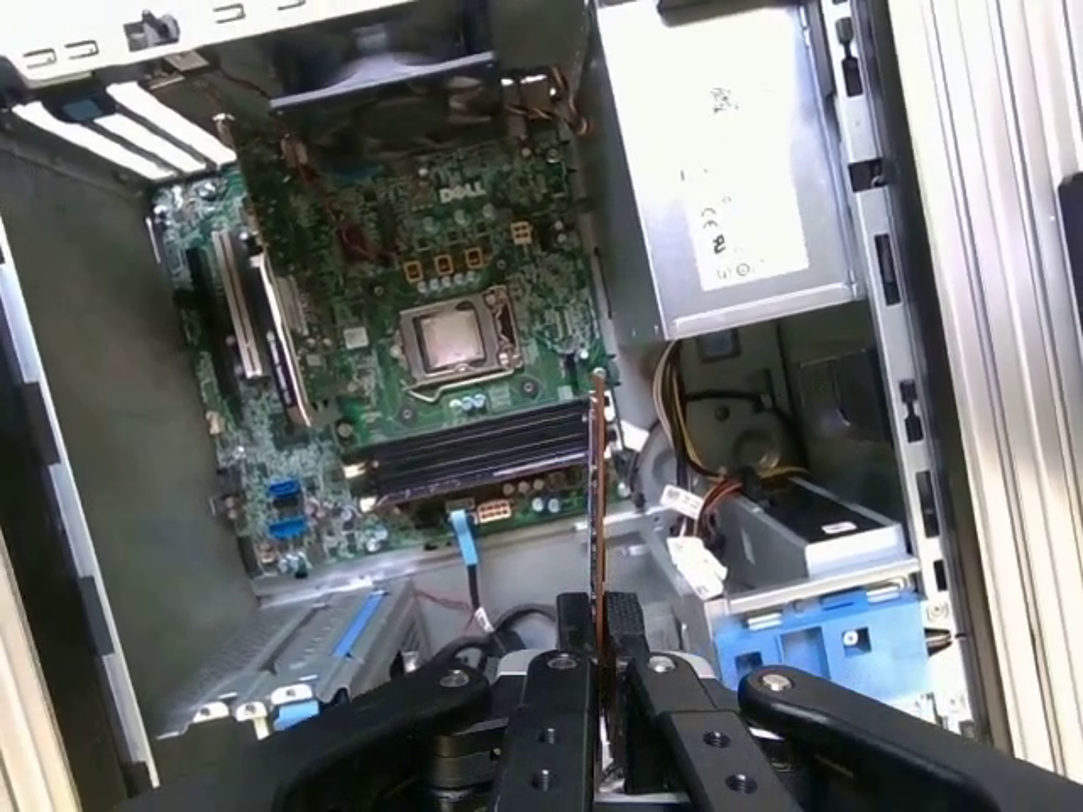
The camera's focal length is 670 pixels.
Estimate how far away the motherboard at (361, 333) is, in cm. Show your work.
Real size ≈ 24.3 cm
Endpoints: (195, 368), (591, 285)
Apparent size = √((591 - 195)² + (368 - 285)²) = 405 px
Depth = focal length · real size / apparent size = 670 · 24.3 / 405 = 40.2 cm
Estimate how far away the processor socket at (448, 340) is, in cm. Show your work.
Real size ≈ 6.6 cm
Endpoints: (406, 350), (515, 326)
Apparent size = √((515 - 406)² + (350 - 326)²) = 112 px
Depth = focal length · real size / apparent size = 670 · 6.6 / 112 = 39.5 cm
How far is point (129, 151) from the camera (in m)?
0.341
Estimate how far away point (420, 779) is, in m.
0.102
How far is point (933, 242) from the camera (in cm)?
24.6
